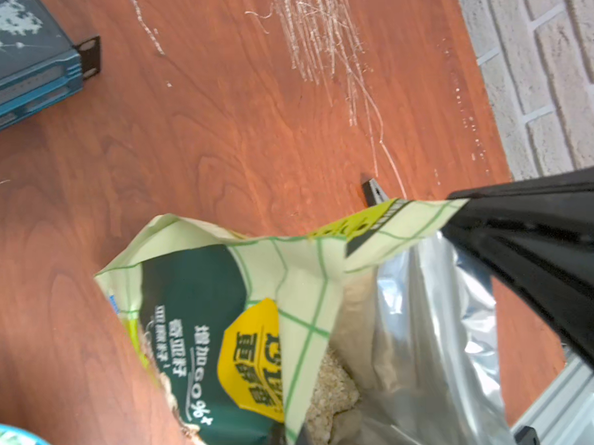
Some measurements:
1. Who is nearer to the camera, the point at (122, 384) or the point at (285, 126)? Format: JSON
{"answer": "point at (122, 384)"}
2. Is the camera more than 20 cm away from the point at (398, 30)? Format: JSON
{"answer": true}
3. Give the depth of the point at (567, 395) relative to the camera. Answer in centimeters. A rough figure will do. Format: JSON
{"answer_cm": 52}
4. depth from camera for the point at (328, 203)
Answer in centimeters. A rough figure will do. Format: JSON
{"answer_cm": 36}
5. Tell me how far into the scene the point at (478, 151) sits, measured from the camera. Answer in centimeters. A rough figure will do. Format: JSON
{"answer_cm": 52}
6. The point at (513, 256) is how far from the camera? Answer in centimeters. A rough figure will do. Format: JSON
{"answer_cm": 12}
